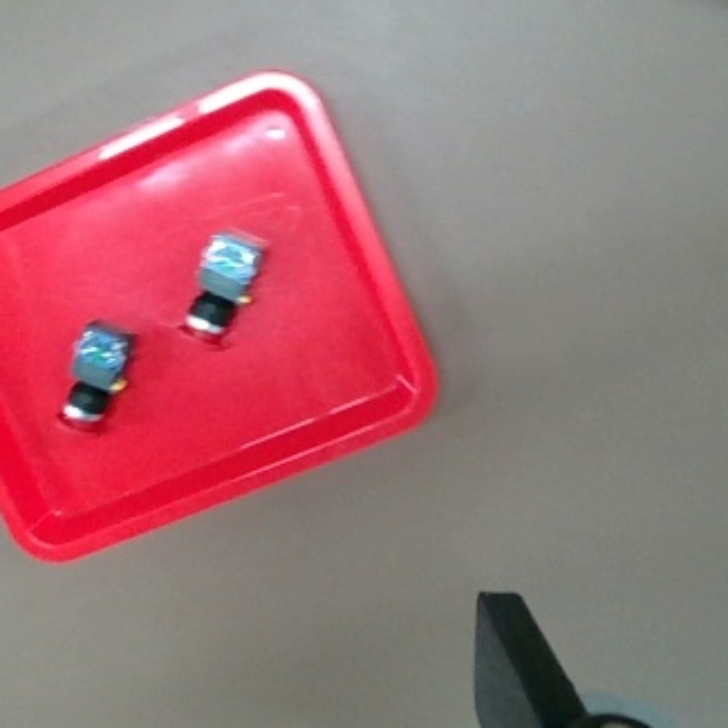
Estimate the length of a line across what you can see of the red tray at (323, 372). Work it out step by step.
True size ≈ 26.3 cm
Opposite edges: (87, 151), (234, 495)
Size in the image = √((234 - 87)² + (495 - 151)²) = 374 px
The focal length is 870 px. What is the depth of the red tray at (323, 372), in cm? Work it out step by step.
Depth = focal length × true size / size in the image = 870 × 26.3 / 374 = 61.2 cm
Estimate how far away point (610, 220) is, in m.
0.605
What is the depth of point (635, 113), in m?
0.591
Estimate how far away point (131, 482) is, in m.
0.652
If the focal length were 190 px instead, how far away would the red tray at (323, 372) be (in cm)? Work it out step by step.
Depth = focal length × true size / size in the image = 190 × 26.3 / 374 = 13.4 cm
